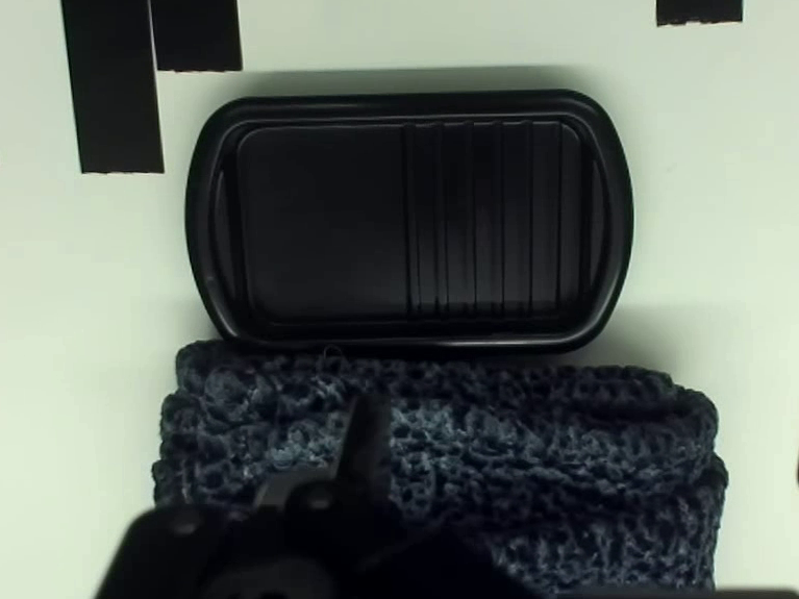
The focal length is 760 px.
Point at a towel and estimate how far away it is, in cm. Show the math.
Location: (545, 467)
Edges: (160, 455), (724, 489)
Size in pixels = sqrt((724 - 160)**2 + (489 - 455)**2) = 565 px
Real size ~ 32.4 cm
Distance = focal length * real size / size in pixels = 760 * 32.4 / 565 = 43.6 cm
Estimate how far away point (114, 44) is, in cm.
45.3
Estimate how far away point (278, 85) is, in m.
0.457
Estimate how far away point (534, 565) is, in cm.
38.3
